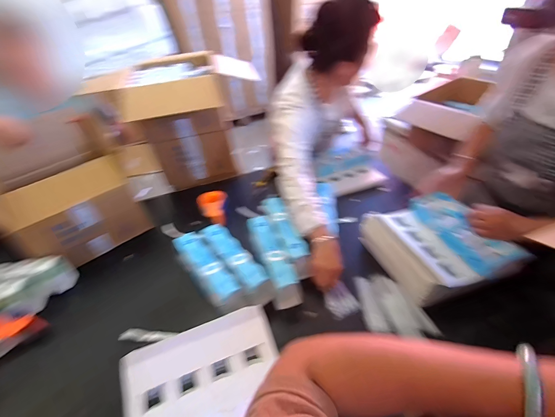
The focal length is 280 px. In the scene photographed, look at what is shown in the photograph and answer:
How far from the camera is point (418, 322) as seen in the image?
671mm

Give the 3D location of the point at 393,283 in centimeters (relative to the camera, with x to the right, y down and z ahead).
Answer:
(30.5, 19.7, 74.4)

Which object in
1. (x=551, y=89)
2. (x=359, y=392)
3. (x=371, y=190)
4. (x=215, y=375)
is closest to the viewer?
(x=359, y=392)

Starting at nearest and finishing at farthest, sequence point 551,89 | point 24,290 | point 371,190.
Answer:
1. point 551,89
2. point 24,290
3. point 371,190

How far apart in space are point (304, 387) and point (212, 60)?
1216mm

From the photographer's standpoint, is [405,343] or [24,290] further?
[24,290]

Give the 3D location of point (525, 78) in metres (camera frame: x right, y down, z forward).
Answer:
(0.586, -0.306, 0.670)

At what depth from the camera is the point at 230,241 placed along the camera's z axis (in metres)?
0.802

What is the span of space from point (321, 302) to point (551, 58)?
760mm

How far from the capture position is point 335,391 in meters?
0.252

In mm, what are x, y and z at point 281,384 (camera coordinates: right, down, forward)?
(3, 160, 259)

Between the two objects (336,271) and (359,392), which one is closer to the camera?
(359,392)

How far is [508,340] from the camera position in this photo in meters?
0.701

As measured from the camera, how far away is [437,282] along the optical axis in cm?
65.5

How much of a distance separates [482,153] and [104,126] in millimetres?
1209

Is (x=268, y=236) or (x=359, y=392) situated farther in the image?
(x=268, y=236)

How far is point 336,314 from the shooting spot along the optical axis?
728 mm

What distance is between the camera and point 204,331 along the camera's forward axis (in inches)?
23.46

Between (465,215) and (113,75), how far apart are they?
1.304 metres

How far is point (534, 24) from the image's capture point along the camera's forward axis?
1.610ft

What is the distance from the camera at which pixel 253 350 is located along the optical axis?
23.10 inches

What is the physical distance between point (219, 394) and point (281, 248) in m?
0.359

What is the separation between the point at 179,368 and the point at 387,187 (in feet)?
2.935
